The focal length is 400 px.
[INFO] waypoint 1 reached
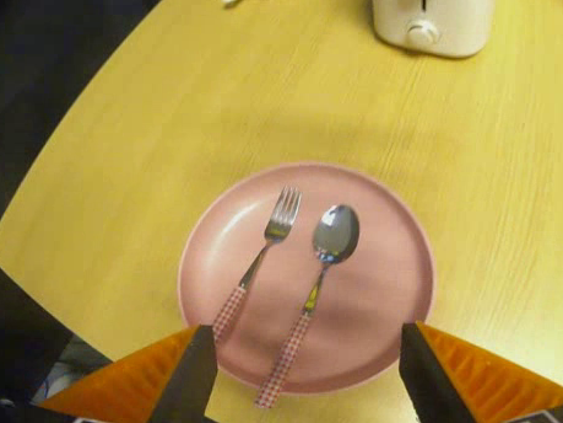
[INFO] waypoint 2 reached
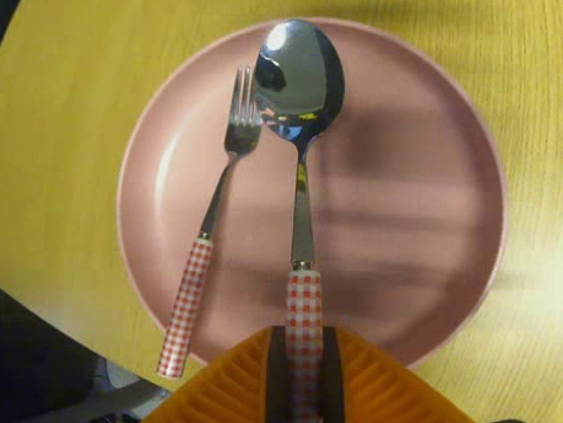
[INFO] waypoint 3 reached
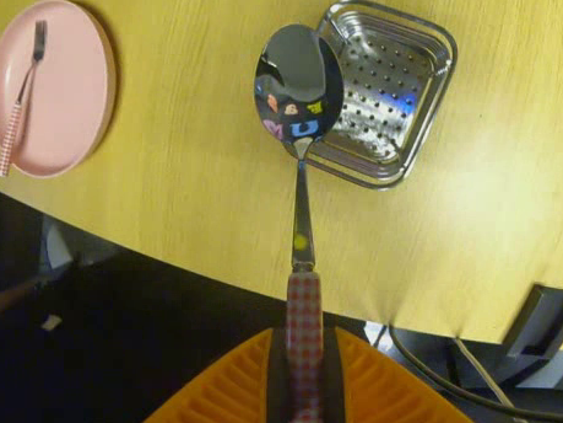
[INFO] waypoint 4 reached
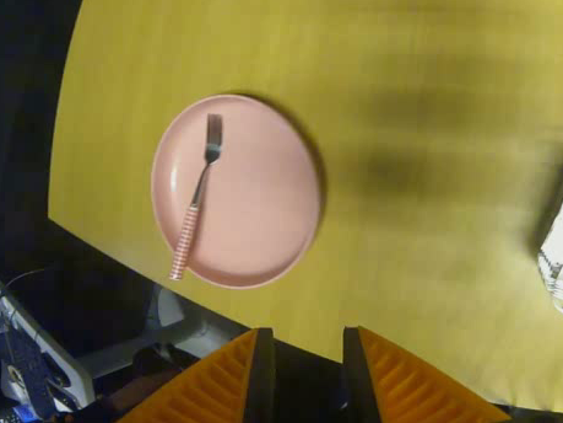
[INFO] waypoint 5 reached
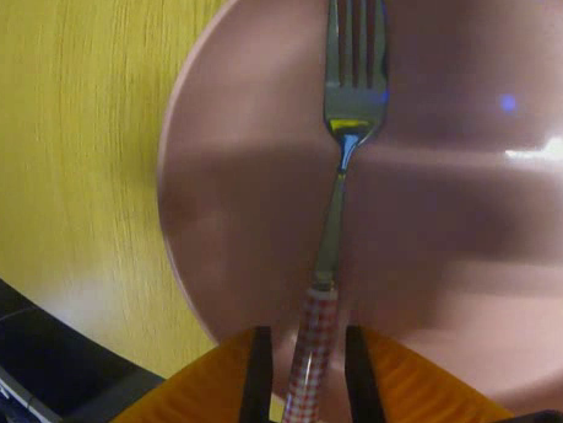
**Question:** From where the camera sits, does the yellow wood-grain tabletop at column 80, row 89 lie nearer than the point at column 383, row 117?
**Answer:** nope

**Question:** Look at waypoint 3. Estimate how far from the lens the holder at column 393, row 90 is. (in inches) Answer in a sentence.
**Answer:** From where the picture was taken, the holder at column 393, row 90 is about 10.6 inches away.

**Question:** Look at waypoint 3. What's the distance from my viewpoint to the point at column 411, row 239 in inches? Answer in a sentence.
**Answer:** Along the camera's viewing axis, the point at column 411, row 239 is 12.3 inches out.

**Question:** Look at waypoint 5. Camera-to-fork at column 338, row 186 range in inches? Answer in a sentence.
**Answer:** Measured from the camera, the fork at column 338, row 186 is 5.5 inches away.

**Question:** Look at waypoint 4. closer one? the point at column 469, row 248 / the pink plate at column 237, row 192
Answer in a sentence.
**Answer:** Looking at the point at column 469, row 248 and the pink plate at column 237, row 192, the camera sits closer to the point at column 469, row 248.

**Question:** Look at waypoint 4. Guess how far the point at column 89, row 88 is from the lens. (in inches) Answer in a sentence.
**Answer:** The range from the camera to the point at column 89, row 88 is 21.1 inches.

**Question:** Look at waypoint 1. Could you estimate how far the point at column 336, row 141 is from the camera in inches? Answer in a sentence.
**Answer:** In camera coordinates, the point at column 336, row 141 has a depth of 14.6 inches.

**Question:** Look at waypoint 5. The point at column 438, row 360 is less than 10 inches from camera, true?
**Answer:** yep

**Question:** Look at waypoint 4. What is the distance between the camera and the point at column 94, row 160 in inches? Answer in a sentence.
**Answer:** The estimated depth of the point at column 94, row 160 from the camera is 21.2 inches.

